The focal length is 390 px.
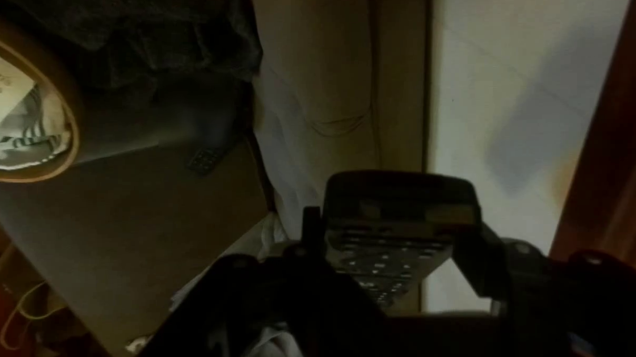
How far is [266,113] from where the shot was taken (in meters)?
0.619

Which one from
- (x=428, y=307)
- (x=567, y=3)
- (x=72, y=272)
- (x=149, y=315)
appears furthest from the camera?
(x=149, y=315)

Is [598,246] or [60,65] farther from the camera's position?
[60,65]

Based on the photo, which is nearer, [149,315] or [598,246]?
[598,246]

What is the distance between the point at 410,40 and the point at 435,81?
0.212 feet

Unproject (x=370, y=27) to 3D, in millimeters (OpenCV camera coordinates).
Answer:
(61, -173, 443)

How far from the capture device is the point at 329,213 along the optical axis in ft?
0.481

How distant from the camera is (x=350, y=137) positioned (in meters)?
0.511

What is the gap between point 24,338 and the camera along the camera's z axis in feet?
3.591

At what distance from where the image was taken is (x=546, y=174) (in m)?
0.348

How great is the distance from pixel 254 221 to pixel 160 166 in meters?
0.242

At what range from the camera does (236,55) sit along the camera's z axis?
53.5 centimetres

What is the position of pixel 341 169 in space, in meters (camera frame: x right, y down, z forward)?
(0.033, -0.013, 0.542)

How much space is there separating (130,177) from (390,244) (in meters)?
0.727

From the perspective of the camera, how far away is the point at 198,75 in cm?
57.0

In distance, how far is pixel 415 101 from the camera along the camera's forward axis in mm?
511

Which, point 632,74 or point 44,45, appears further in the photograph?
point 44,45

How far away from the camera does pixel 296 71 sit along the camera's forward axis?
18.69 inches

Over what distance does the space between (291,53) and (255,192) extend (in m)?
0.433

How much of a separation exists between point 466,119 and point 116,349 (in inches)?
42.81

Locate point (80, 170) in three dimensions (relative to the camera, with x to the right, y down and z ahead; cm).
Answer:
(-45.2, -1.6, 73.4)

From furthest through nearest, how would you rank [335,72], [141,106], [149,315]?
[149,315] → [141,106] → [335,72]

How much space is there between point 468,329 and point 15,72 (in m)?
0.577
